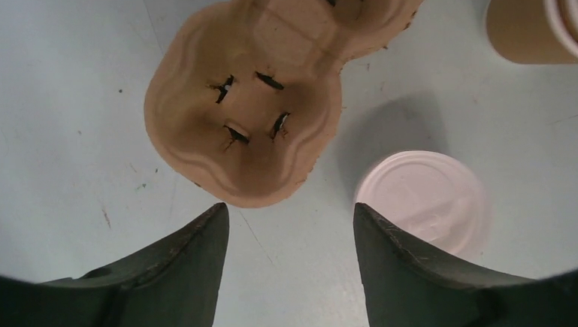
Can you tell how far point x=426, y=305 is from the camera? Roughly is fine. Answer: Approximately 0.07 meters.
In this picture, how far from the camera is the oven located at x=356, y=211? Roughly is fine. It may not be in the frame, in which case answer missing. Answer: missing
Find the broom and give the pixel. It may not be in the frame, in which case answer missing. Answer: missing
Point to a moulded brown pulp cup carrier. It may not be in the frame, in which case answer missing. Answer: x=248, y=132
